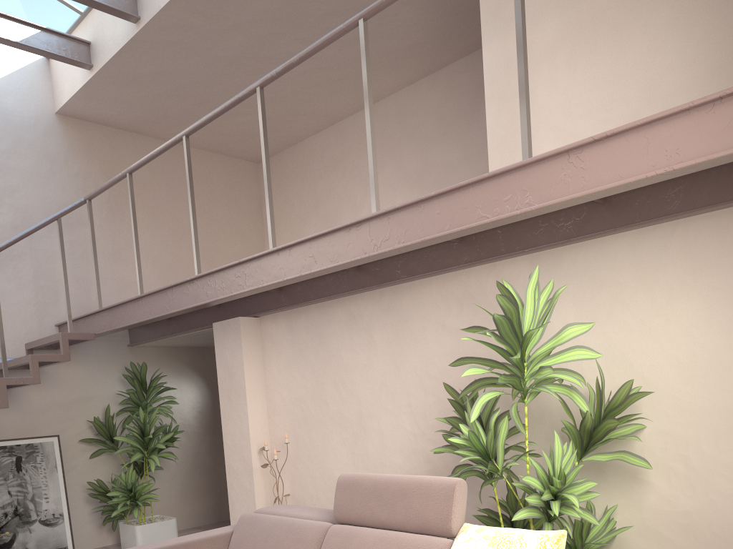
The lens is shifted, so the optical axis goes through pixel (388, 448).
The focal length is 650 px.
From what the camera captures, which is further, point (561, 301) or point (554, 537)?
point (561, 301)

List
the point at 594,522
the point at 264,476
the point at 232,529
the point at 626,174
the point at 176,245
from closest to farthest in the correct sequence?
the point at 626,174, the point at 594,522, the point at 232,529, the point at 264,476, the point at 176,245

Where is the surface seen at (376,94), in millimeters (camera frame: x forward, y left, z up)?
(6309, 120, 3443)

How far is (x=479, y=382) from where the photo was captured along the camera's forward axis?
295 cm

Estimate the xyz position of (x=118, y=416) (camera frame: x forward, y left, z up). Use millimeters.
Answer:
(6705, 2790, 323)

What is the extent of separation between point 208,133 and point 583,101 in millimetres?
4964

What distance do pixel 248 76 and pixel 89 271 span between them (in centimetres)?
244

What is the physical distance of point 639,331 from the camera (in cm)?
309

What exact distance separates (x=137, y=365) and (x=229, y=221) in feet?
7.29

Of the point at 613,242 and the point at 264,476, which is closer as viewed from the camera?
the point at 613,242

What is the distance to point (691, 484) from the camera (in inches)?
118

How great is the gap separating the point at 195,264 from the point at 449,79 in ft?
10.3

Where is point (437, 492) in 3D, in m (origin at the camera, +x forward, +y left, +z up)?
(2.87, -0.22, -0.20)

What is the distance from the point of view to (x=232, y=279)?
4.15m

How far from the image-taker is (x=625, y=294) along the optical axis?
3.12m

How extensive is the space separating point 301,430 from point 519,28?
308 centimetres

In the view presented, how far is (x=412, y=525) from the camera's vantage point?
295cm

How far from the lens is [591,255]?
3.22m

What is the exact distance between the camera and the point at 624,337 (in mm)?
3147

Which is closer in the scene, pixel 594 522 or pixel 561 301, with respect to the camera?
pixel 594 522

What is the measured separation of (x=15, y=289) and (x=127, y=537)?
2.53 metres

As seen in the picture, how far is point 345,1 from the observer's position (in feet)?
15.8

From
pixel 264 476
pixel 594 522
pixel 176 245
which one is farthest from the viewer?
pixel 176 245
